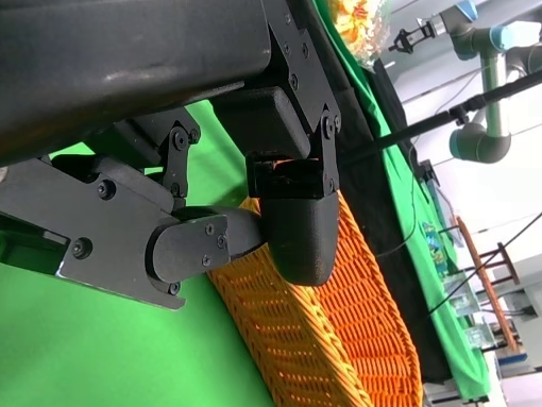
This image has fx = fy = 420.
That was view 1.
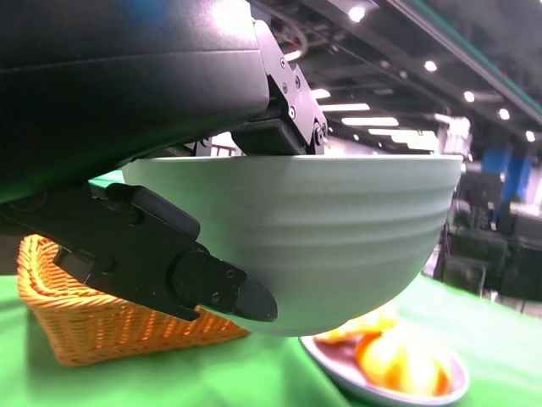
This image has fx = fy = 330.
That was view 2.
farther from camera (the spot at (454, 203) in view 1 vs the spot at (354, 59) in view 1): The spot at (454, 203) in view 1
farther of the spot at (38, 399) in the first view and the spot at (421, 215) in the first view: The spot at (421, 215) in the first view
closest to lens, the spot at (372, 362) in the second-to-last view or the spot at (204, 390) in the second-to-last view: The spot at (204, 390) in the second-to-last view
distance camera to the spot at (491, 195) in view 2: 337.3 centimeters
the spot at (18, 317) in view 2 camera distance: 36.0 centimeters
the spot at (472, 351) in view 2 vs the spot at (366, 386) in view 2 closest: The spot at (366, 386) in view 2
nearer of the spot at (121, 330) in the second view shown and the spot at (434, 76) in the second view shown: The spot at (121, 330) in the second view shown
